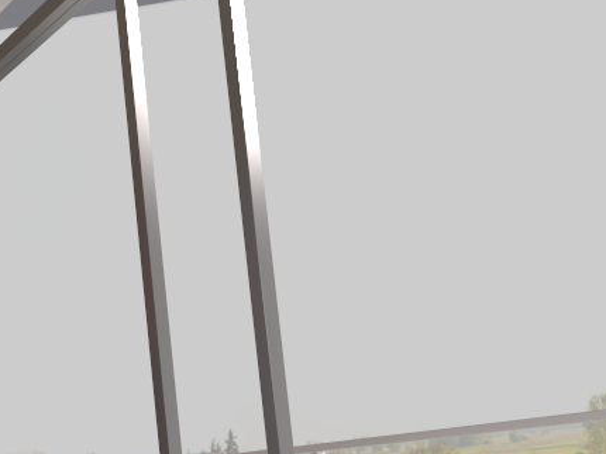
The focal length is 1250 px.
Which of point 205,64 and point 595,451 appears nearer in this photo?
point 595,451

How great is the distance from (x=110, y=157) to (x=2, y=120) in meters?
2.42

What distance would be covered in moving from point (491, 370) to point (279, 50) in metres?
7.35

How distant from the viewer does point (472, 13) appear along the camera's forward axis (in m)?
24.6

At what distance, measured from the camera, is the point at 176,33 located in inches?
985

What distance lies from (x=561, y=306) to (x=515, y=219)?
1.81 m

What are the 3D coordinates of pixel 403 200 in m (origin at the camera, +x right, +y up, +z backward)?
(1.87, 0.48, -24.06)

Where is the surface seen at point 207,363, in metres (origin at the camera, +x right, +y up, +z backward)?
(-1.81, -2.60, -23.81)

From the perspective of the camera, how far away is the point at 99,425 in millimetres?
23752

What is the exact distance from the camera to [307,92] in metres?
24.6

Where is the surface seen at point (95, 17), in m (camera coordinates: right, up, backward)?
(-4.19, 4.23, -25.23)

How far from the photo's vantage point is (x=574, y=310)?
76.9 ft

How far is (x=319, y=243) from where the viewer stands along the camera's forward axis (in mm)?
24043

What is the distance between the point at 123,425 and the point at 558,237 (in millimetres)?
8857

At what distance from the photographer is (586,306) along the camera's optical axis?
2343cm

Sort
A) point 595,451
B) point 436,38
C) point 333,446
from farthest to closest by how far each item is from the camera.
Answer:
point 436,38, point 595,451, point 333,446

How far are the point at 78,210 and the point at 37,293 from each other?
1840 millimetres

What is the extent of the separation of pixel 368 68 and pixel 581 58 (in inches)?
153

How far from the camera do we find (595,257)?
2358cm

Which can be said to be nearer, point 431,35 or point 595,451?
point 595,451

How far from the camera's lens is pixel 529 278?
23.6m

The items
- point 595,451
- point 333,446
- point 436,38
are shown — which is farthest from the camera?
point 436,38

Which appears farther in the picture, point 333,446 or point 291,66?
point 291,66
